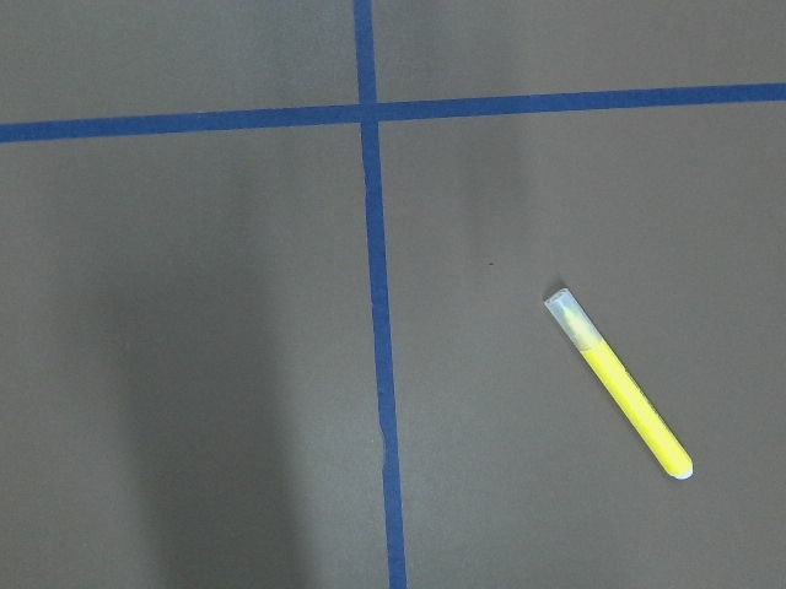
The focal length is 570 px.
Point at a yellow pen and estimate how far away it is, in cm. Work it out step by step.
Pixel: (619, 383)
Edge pixels: (553, 293), (687, 478)
Size in pixels = sqrt((687 - 553)^2 + (478 - 293)^2) = 228 px
True size ≈ 14.0 cm
Distance = focal length * true size / size in pixels = 570 * 14.0 / 228 = 35.0 cm
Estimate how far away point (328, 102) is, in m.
0.32
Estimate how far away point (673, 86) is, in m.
0.33
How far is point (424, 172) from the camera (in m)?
0.33
